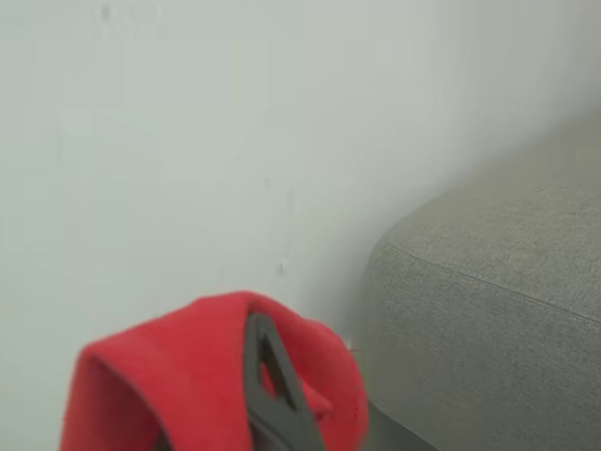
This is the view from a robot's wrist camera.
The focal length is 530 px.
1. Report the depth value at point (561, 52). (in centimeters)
101.6
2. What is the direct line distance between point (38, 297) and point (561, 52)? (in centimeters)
95.9
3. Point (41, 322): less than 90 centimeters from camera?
yep
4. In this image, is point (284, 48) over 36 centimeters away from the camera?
yep
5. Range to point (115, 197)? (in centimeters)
52.9
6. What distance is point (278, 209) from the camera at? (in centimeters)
67.6
